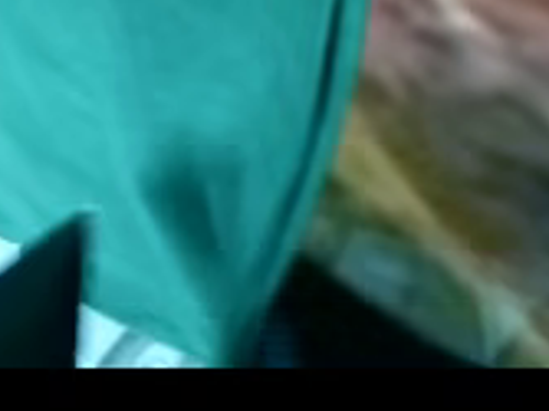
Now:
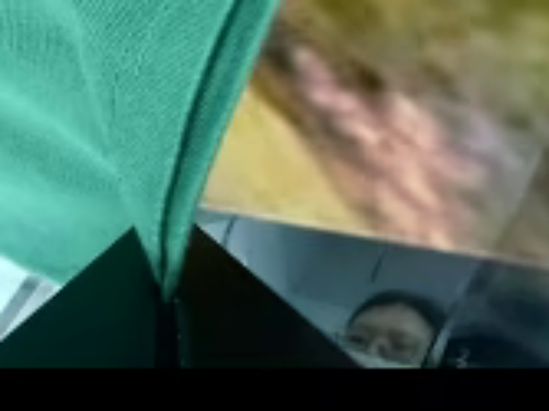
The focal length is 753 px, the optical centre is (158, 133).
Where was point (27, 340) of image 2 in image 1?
on the gripper
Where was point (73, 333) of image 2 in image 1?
on the gripper
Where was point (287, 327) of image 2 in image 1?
on the gripper
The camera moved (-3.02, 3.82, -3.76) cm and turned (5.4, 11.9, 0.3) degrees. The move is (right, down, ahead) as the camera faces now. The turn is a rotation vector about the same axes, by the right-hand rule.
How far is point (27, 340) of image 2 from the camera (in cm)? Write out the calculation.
Same point in image 1: it moves with the camera, so can't triangulate
Depth by eye: about 13.2 cm
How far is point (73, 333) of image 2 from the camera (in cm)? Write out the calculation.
Same point in image 1: it moves with the camera, so can't triangulate
Depth by eye: about 13.3 cm
